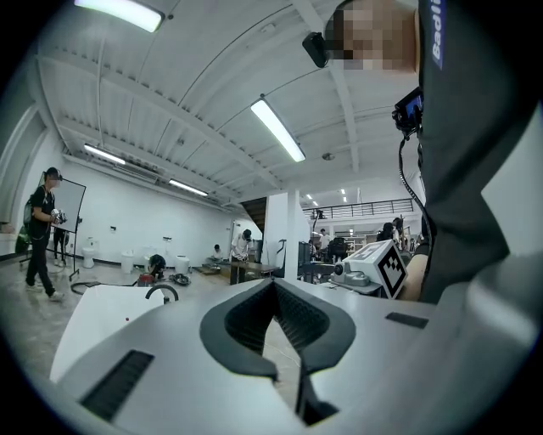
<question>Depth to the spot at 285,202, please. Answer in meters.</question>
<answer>Approx. 4.06 metres</answer>
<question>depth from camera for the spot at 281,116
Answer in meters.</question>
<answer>Approx. 1.58 metres</answer>
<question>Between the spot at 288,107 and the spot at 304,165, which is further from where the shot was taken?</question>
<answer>The spot at 304,165</answer>
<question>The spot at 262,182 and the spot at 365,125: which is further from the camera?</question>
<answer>The spot at 262,182</answer>
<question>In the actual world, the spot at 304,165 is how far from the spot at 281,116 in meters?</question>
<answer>Approx. 1.30 metres</answer>
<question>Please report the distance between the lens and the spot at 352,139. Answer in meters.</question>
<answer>Approx. 1.59 metres</answer>
